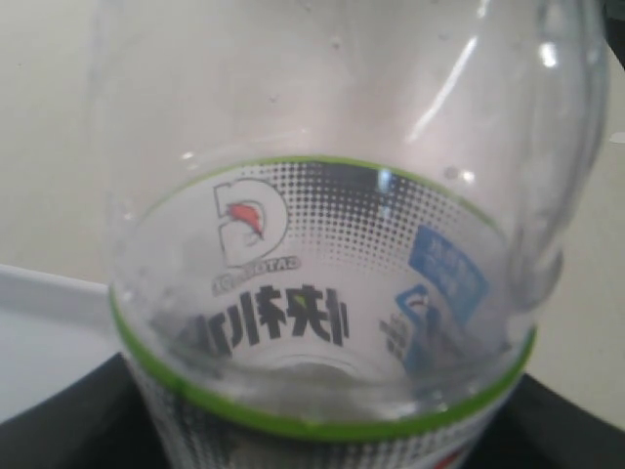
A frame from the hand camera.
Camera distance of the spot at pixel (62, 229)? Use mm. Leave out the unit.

260

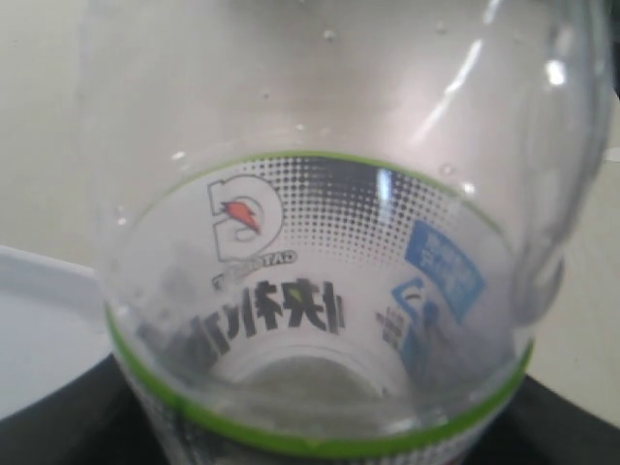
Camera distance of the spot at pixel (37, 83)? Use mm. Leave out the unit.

360

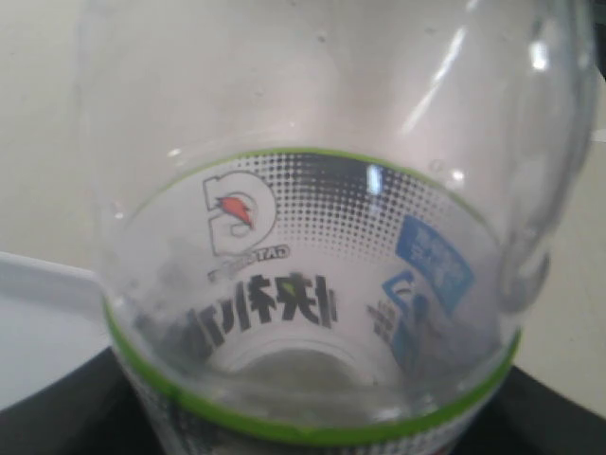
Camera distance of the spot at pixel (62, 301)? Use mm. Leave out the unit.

218

